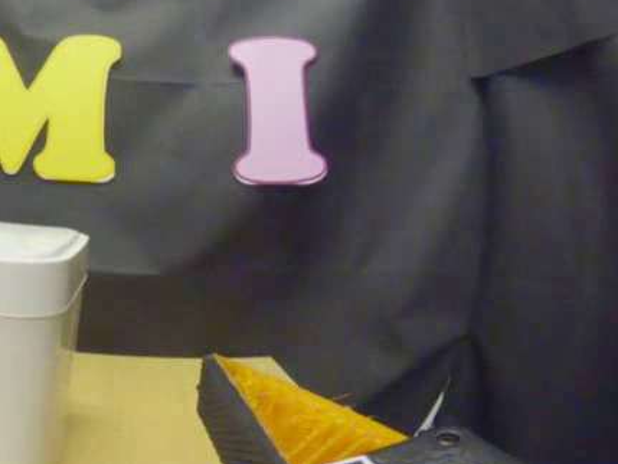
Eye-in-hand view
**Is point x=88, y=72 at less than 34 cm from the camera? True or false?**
False

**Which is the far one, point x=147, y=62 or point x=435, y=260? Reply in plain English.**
Between point x=435, y=260 and point x=147, y=62, the one that lies farther from the camera is point x=435, y=260.

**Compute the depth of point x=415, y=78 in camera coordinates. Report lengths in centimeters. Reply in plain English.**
Point x=415, y=78 appears at a camera distance of 86.3 cm.

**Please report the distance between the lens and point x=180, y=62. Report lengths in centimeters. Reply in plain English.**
Seen from the camera, point x=180, y=62 lies at a depth of 75.8 cm.

